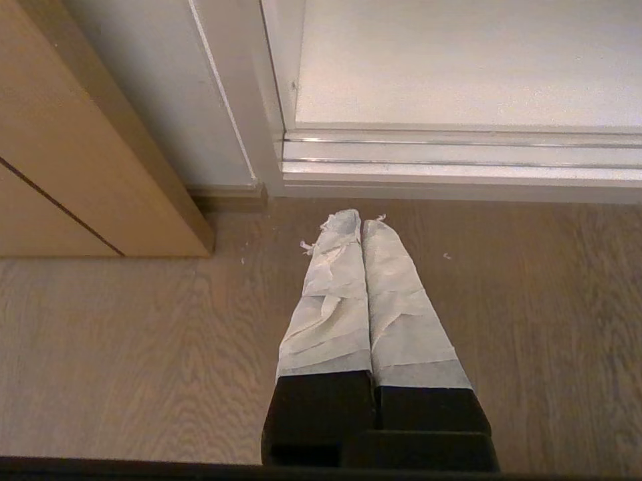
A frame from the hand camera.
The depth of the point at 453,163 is 77.0 centimetres.
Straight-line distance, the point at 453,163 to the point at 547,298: 28.3 centimetres.
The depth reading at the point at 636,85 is 80.5 centimetres.
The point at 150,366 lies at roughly 71.4 centimetres from the camera.
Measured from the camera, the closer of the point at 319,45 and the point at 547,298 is the point at 547,298.
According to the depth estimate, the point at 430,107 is 80.2 centimetres from the camera.
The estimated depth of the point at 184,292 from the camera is 76.1 centimetres.
